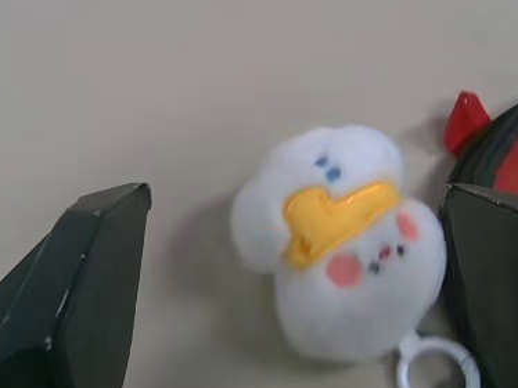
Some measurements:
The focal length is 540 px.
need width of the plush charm Roughly 48 millimeters.
